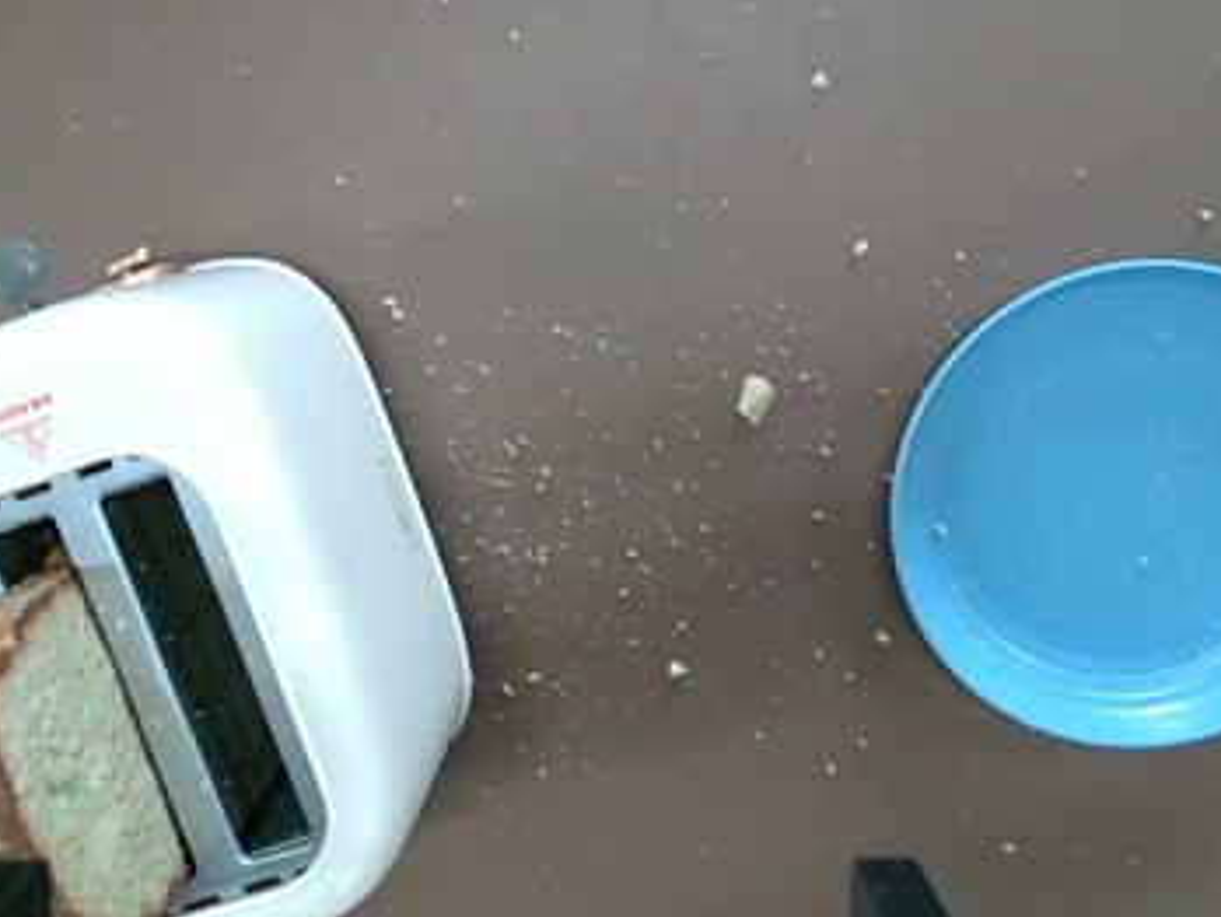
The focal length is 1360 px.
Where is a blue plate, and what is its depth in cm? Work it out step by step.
Pixel: (1149, 467)
Opposite edges: (1147, 260), (1147, 743)
Apparent size = 743 - 260 = 483 px
Real size ≈ 19.6 cm
Distance = focal length × real size / apparent size = 1360 × 19.6 / 483 = 55.2 cm
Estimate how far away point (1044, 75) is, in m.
0.54
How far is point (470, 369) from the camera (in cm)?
57.3
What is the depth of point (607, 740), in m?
0.59
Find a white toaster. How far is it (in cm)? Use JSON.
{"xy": [176, 428], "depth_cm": 42.0}
